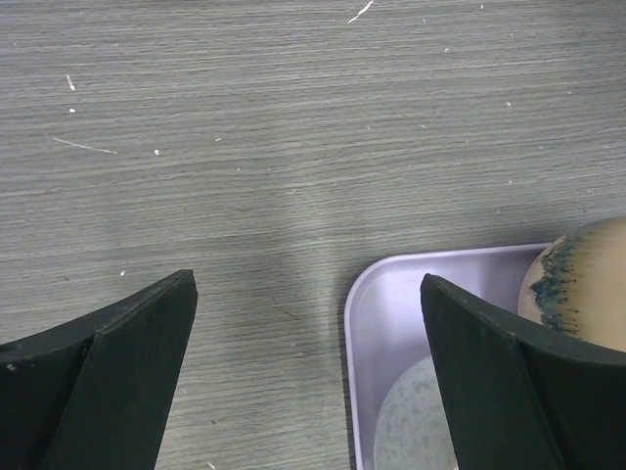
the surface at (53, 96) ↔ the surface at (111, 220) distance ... 83 mm
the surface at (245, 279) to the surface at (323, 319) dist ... 50 mm
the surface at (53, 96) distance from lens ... 223 mm
